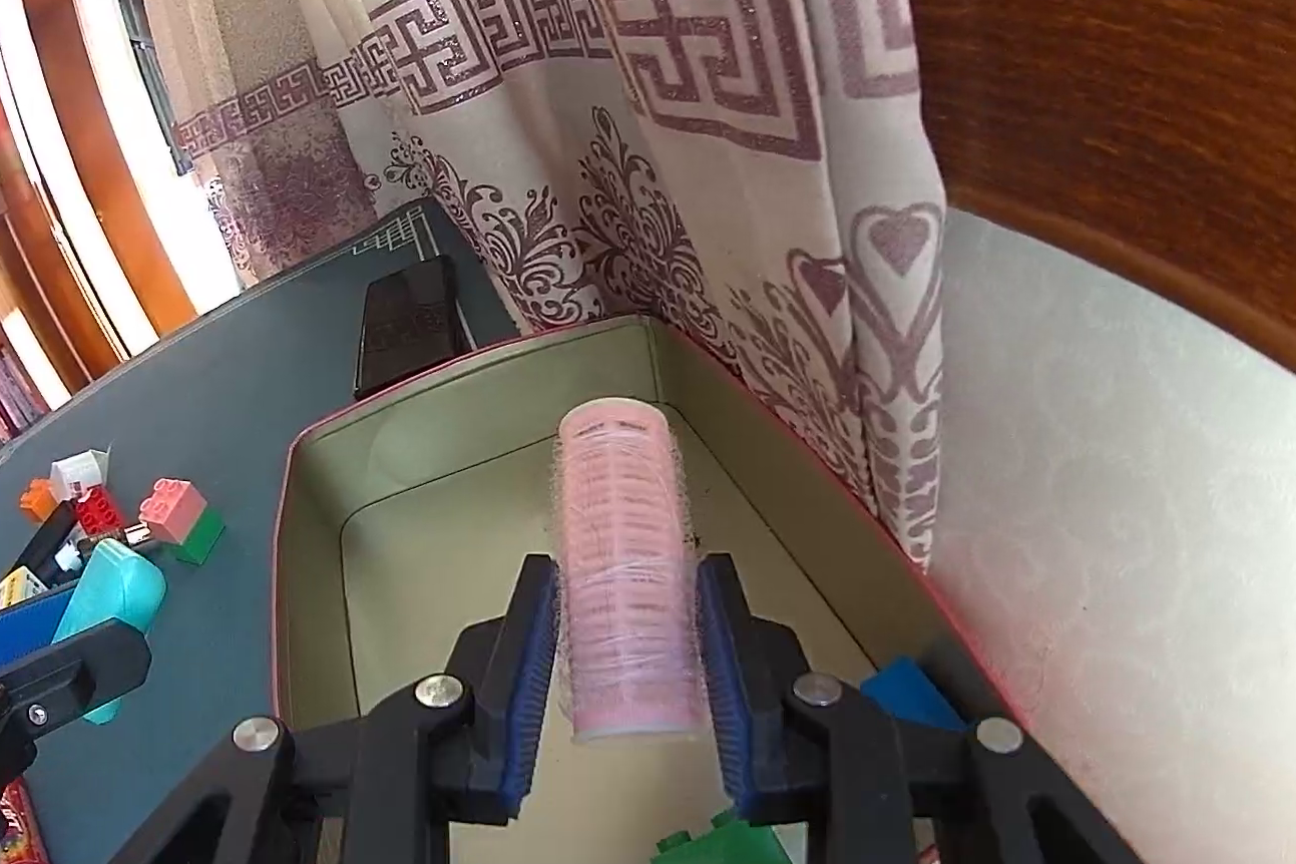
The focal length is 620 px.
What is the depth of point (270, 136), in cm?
54.4
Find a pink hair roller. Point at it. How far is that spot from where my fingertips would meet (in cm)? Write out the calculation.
Where the fingertips would meet: pixel (630, 588), depth ≈ 12.9 cm
Pink hair roller: pixel (622, 512), depth ≈ 11.6 cm
Ahead = object depth - fingertip depth = 11.6 - 12.9 = -1.3 cm
Right of the fingertips ≈ -0.2 cm
Down from the fingertips ≈ -1.9 cm
Straight-line distance = √(ahead² + right² + down²) = √((-1.3)² + (-0.2)² + (-1.9)²) = 2.3 cm
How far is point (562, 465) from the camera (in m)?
0.130
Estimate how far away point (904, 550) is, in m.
0.157
